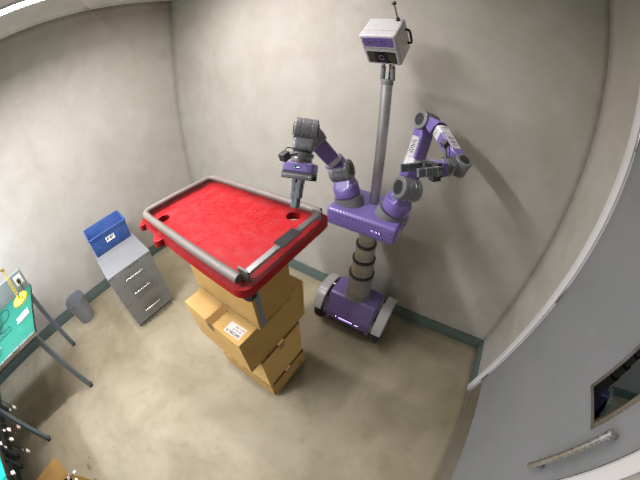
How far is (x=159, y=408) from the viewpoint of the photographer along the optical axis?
1.249m

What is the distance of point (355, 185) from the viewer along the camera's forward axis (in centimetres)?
124.6

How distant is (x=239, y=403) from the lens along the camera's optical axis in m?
1.381

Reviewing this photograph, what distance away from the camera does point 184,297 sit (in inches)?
81.82

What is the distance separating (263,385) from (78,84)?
9.224 feet

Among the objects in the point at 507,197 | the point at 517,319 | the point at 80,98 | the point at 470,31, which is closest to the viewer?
the point at 470,31

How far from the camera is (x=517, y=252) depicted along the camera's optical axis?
3.844 ft

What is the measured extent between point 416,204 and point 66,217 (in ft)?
9.397

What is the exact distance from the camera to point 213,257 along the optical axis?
2.268ft

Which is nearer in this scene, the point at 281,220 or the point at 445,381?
the point at 281,220

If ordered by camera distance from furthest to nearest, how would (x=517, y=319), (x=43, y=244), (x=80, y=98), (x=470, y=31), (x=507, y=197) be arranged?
(x=43, y=244)
(x=80, y=98)
(x=517, y=319)
(x=507, y=197)
(x=470, y=31)

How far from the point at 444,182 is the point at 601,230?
85.9cm

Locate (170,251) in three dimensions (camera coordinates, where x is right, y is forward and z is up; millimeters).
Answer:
(-1714, 2586, -132)

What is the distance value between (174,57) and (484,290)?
3369mm

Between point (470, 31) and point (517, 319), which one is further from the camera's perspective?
point (517, 319)

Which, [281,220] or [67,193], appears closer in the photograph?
[281,220]

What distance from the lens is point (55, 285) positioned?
4.875ft

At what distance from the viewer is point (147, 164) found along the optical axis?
83.34 inches

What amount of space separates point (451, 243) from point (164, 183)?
108.06 inches

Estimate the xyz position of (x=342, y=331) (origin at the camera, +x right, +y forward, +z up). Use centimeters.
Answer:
(17.3, 187.5, -70.3)

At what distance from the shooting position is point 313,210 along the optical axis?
89.4 cm

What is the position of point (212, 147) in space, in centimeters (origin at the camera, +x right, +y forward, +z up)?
(-102.7, 218.4, 88.3)

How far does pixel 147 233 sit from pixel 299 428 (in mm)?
2431
